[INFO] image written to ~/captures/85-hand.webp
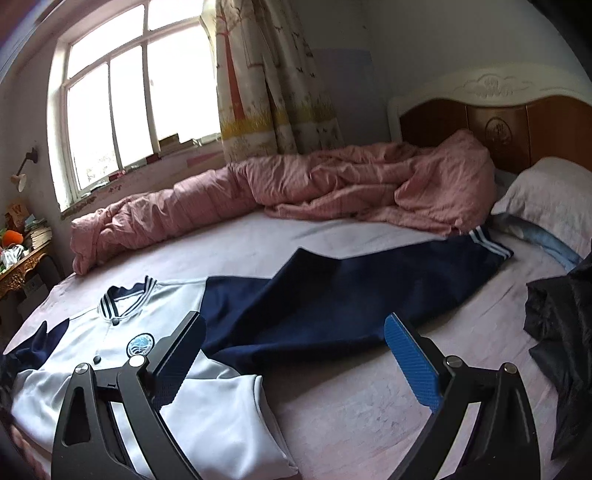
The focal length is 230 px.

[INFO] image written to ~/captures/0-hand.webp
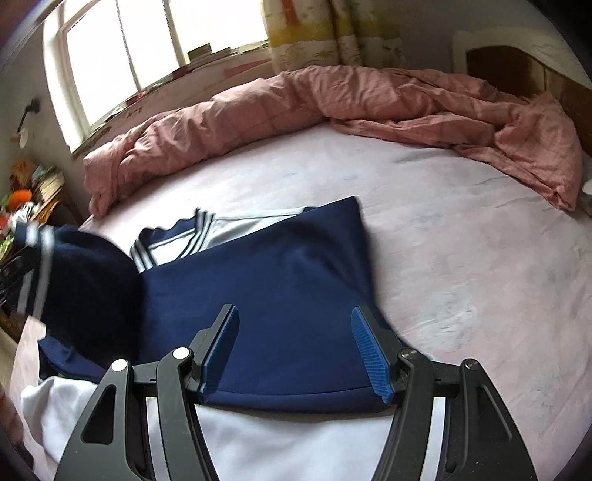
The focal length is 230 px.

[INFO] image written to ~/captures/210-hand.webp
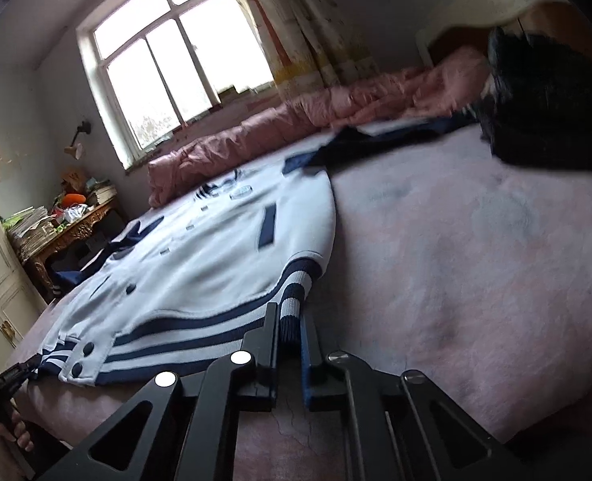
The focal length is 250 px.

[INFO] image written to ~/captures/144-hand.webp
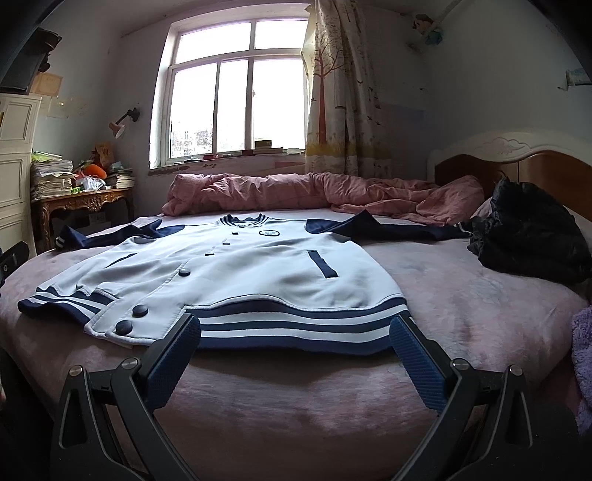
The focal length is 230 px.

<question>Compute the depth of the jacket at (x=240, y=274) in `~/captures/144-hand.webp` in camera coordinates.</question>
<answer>31.9 cm</answer>
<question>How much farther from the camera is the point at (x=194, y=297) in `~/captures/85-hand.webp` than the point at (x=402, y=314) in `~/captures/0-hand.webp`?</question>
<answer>20.6 cm</answer>
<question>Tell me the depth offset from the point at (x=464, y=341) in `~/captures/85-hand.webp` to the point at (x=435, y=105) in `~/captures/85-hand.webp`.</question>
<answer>61.1 cm</answer>
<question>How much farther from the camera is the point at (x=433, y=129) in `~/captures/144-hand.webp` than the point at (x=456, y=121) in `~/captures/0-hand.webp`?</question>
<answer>105.1 cm</answer>
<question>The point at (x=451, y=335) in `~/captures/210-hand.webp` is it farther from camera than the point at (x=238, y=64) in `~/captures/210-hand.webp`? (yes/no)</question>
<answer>No</answer>
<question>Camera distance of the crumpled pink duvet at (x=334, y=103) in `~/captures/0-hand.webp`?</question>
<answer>55.0 cm</answer>
